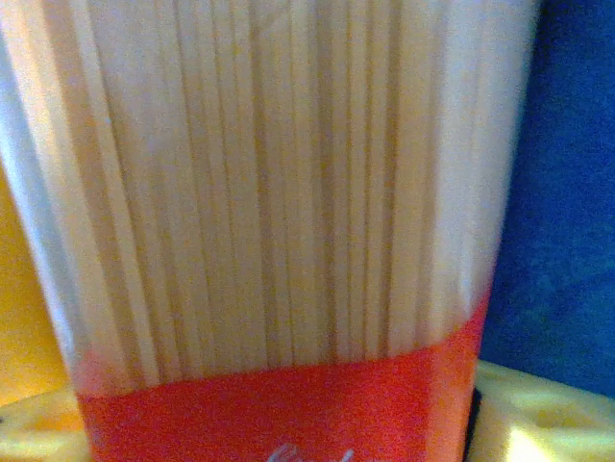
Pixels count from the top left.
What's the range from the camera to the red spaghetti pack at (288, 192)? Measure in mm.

Roughly 52 mm.

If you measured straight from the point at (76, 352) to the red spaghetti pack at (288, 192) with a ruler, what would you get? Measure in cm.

Around 4 cm.

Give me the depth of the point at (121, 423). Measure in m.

Looks like 0.06 m.

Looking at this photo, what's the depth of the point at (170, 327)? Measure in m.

The camera is 0.06 m from the point at (170, 327).

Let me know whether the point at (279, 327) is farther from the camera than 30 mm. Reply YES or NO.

YES

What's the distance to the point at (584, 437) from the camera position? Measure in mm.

Somewhere near 57 mm.

